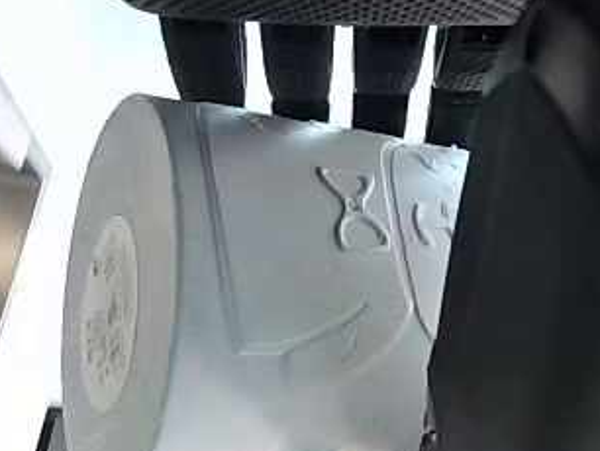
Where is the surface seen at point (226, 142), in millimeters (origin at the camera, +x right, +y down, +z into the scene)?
(-12, -14, 97)

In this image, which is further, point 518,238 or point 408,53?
point 408,53

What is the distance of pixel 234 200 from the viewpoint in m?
0.09

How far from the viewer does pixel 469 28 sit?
11.2cm

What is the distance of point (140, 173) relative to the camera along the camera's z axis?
0.329ft

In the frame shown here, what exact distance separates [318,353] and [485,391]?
1.24 inches

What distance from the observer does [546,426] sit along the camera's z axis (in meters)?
0.06

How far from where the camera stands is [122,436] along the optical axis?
97 mm

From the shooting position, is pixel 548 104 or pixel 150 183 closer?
pixel 548 104

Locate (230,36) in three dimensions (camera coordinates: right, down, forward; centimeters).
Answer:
(-1.5, -4.1, 12.5)

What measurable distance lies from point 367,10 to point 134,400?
0.07 metres

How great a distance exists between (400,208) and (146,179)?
44 mm

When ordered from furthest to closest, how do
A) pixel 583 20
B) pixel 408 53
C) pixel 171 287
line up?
pixel 408 53 → pixel 171 287 → pixel 583 20

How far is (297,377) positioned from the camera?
0.09 metres

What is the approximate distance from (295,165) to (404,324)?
0.106ft

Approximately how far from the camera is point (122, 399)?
0.321ft

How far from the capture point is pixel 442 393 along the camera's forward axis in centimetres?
7.2

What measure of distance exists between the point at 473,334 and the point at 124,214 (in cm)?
6.5

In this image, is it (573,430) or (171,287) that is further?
(171,287)

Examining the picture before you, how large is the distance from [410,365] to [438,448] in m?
0.02

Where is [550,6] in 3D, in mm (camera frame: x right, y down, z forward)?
(23, -20, 51)

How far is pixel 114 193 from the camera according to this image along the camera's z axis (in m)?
0.11

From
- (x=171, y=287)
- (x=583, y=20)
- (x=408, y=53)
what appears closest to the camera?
(x=583, y=20)
